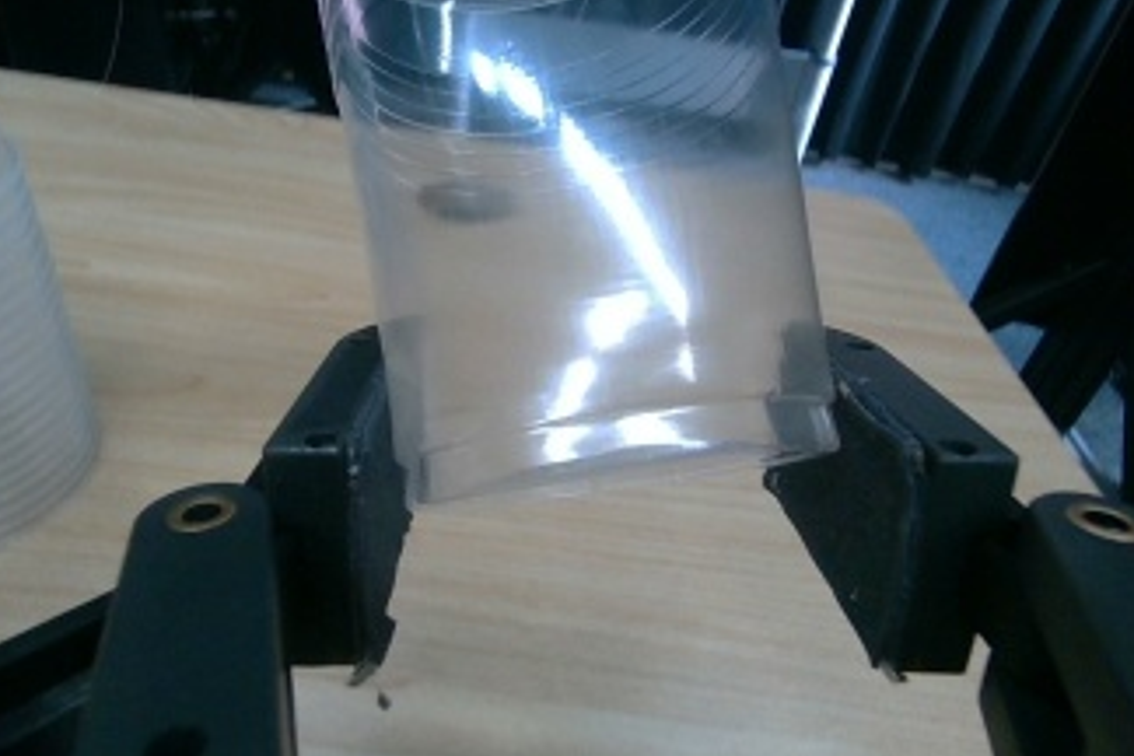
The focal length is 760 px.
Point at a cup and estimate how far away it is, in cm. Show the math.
Location: (558, 57)
Endpoints: (367, 221), (797, 158)
Span in pixels = √((797 - 367)² + (221 - 158)²) = 435 px
Physical span ≈ 4.6 cm
Distance from the camera = focal length · physical span / span in pixels = 760 · 4.6 / 435 = 8.0 cm
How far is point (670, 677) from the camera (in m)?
0.191
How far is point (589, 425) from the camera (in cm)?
7.4
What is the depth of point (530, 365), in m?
0.075
